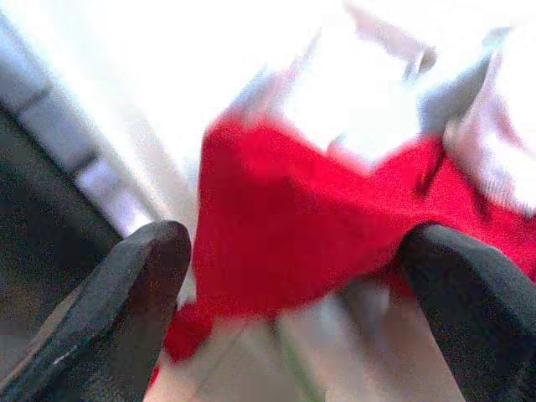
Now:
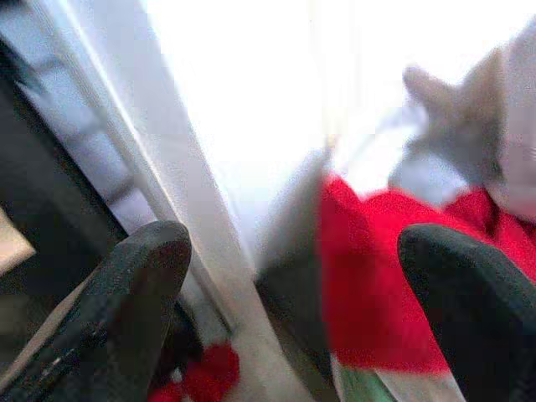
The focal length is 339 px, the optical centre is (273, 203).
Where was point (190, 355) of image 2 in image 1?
hidden
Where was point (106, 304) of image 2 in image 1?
on the gripper
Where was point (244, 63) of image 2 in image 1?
out of view
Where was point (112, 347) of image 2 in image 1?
on the gripper
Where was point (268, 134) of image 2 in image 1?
[224, 84]
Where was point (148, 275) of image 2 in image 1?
on the gripper
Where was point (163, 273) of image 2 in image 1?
on the gripper
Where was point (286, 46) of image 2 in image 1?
out of view
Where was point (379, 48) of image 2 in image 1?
out of view
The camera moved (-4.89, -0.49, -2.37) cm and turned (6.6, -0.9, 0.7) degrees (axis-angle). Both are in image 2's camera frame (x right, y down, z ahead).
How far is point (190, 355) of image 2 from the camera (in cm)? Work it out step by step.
Match in image 1: hidden, so can't triangulate
Depth by eye ≈ 79.7 cm
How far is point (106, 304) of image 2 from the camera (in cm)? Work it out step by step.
Match in image 1: it moves with the camera, so can't triangulate
Depth by eye ≈ 6.0 cm
